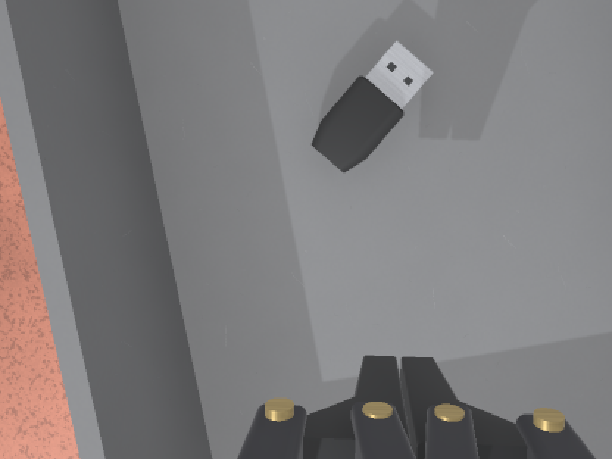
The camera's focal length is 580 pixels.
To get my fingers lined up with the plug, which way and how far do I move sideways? left: 5 millimeters
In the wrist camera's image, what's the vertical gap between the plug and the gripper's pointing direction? up: 56 millimeters
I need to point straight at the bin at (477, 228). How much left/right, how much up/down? right: 23 millimeters, then up: 26 millimeters
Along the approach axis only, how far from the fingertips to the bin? roughly 36 millimeters
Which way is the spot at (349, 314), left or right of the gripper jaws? left
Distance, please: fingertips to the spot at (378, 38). roughly 84 millimeters
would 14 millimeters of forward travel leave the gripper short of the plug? yes
